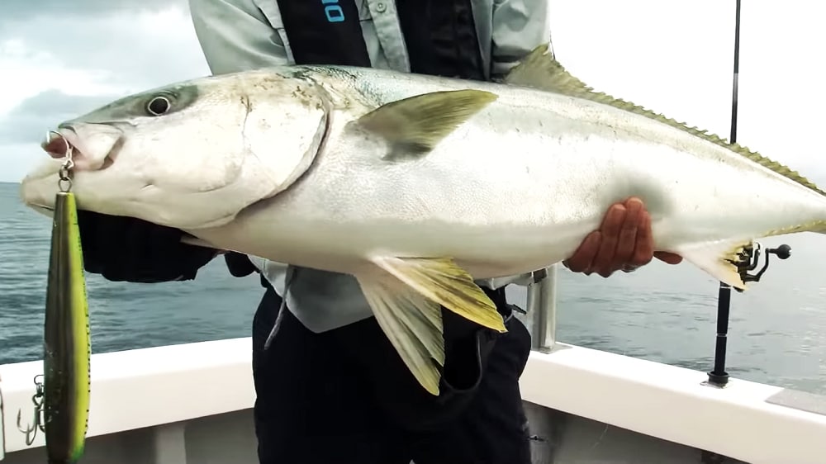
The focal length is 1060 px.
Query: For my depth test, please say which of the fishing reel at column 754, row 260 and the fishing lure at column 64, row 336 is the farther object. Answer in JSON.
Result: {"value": "fishing reel"}
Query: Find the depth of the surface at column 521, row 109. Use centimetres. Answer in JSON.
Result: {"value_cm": 127.0}
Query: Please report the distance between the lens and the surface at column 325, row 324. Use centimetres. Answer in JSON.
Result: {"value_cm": 140.3}
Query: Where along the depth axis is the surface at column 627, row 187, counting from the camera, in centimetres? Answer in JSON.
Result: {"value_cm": 131.9}
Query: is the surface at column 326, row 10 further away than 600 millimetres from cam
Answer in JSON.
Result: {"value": true}
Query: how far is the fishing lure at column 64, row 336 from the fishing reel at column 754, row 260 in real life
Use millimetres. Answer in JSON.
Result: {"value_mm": 1063}
